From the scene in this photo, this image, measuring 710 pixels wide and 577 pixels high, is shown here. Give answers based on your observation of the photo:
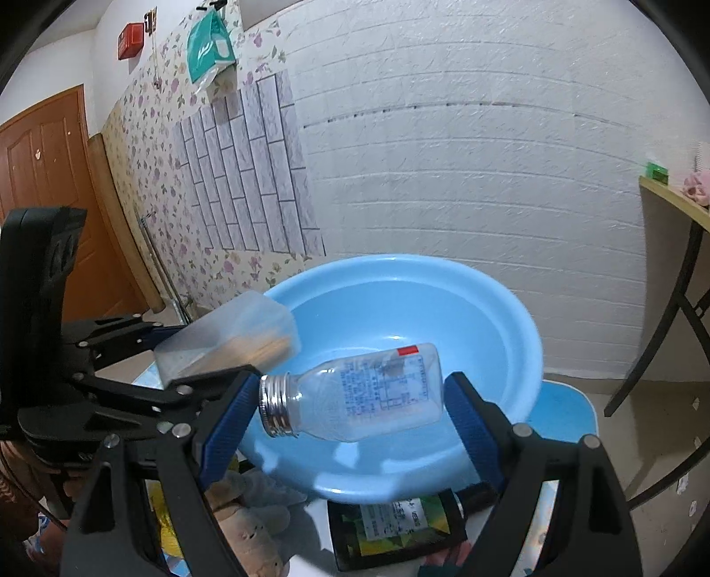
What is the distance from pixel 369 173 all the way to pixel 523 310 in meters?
0.564

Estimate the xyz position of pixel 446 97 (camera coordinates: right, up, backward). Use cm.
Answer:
(20.6, 44.0, -44.8)

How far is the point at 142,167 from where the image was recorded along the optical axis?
3.268 feet

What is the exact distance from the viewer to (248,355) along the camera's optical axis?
14.7 cm

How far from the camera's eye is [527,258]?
1.879 ft

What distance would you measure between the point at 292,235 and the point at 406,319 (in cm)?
65.7

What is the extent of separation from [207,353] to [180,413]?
0.046 metres

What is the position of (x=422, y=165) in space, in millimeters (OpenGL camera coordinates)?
(165, 313, -570)

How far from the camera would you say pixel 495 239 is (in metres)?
0.591

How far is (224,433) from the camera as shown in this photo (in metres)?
0.078

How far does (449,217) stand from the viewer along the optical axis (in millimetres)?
616

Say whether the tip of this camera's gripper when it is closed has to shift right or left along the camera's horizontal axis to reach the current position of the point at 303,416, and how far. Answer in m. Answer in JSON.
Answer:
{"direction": "left", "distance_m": 0.022}

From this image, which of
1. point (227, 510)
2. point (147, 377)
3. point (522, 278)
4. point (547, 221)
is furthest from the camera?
point (522, 278)

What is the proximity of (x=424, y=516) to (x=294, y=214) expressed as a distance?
2.679 ft

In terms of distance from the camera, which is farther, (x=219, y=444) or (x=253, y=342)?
(x=253, y=342)

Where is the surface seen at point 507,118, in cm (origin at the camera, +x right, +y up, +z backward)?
(33.3, 38.7, -41.5)

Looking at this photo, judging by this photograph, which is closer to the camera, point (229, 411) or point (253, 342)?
point (229, 411)

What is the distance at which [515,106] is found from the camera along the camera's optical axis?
1.279 feet

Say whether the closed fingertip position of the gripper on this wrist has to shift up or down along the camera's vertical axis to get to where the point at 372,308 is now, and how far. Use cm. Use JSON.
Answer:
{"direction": "up", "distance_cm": 2.6}

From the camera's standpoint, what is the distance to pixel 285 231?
2.828ft

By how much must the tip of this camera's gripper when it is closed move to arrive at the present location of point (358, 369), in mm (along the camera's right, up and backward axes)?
(2, 7, 16)

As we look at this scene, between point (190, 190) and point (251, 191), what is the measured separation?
382mm

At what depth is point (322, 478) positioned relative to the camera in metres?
0.108

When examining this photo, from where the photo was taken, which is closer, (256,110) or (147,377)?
(147,377)

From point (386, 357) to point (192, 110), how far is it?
111.2 cm

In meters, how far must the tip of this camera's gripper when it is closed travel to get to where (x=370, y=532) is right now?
0.117

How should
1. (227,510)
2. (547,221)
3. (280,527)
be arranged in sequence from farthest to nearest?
(547,221) > (280,527) > (227,510)
